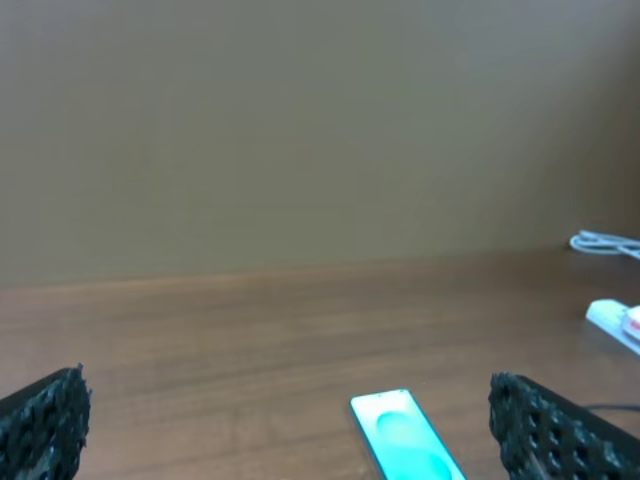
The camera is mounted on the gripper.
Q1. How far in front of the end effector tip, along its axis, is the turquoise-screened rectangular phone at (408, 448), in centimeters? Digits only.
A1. 20.2

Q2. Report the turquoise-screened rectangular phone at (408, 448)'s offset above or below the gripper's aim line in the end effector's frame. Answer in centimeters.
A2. 27.6 down

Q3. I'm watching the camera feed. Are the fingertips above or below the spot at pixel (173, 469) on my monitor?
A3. above

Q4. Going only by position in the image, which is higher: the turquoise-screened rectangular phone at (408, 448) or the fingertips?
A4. the fingertips

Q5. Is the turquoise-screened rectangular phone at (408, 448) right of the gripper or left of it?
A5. right

